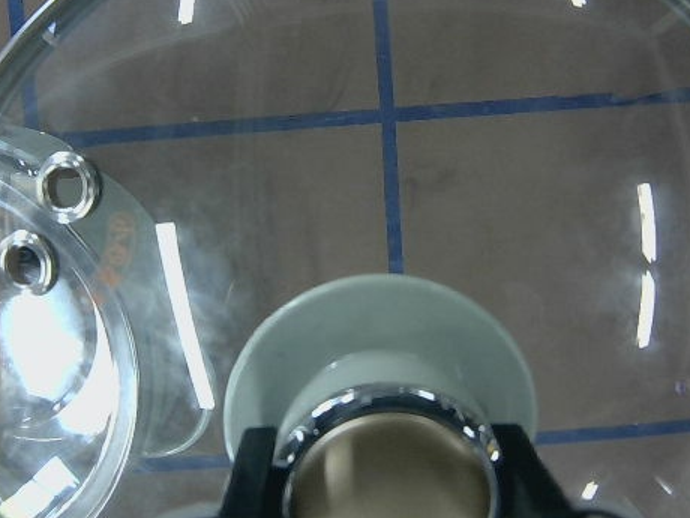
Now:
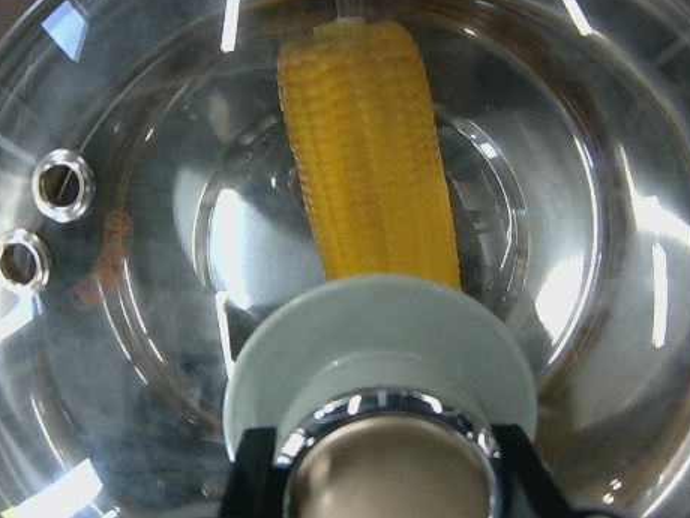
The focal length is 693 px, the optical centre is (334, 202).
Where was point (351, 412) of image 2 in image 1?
moved
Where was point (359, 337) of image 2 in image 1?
moved
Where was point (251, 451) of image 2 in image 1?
on the gripper
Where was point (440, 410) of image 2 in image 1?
moved
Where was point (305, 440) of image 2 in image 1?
moved
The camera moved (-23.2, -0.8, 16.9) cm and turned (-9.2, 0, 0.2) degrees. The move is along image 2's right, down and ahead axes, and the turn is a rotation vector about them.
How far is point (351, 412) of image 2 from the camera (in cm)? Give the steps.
Same point in image 1: it moved, so can't triangulate
Depth ≈ 12.5 cm
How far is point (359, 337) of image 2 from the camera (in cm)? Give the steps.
Same point in image 1: it moved, so can't triangulate
Depth ≈ 14.3 cm
